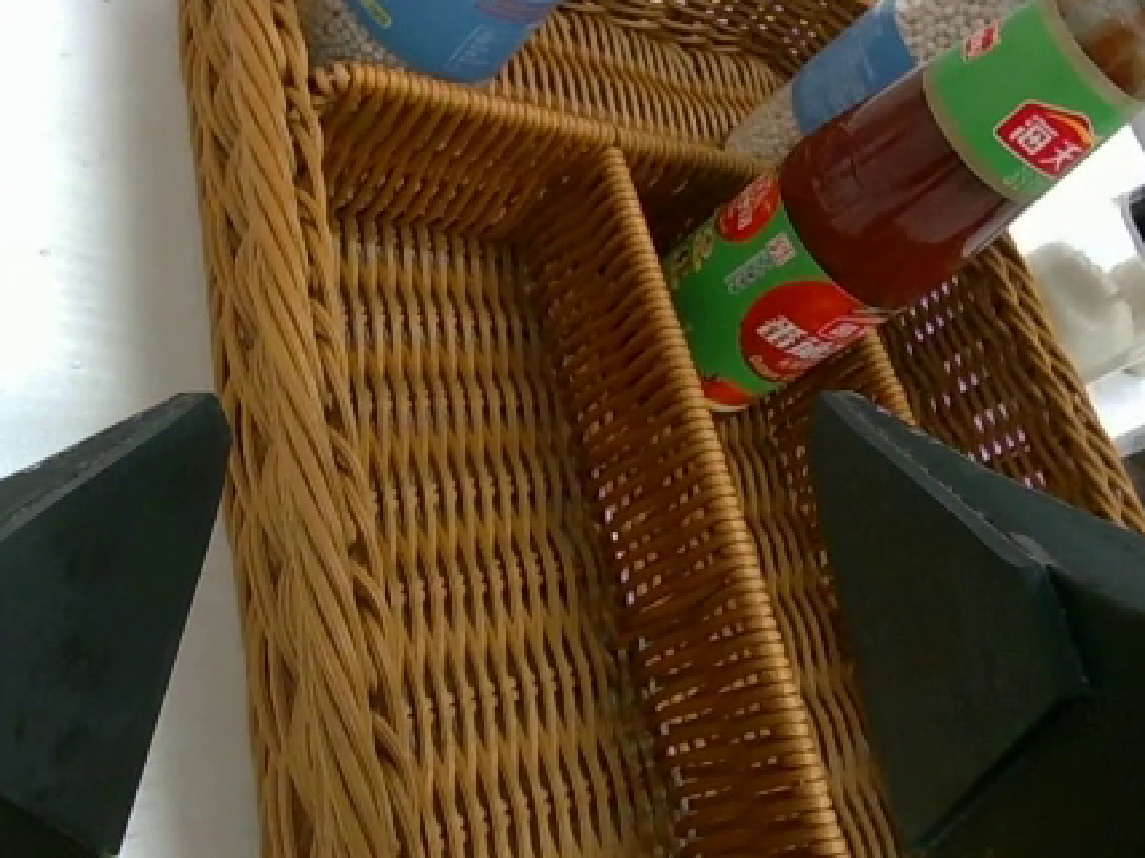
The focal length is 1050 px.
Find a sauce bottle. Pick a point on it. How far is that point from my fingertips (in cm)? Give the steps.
Where the fingertips would meet: pixel (511, 417), depth ≈ 14.9 cm
Sauce bottle: pixel (876, 207), depth ≈ 25.2 cm
Forward = object depth - fingertip depth = 25.2 - 14.9 = 10.3 cm
Right of the fingertips ≈ 8.5 cm
Down from the fingertips ≈ -3.9 cm
Distance = √(forward² + right² + down²) = √(10.3² + 8.5² + (-3.9)²) = 13.9 cm
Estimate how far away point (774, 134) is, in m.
0.387
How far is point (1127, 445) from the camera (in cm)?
47.4
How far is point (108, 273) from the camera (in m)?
0.256
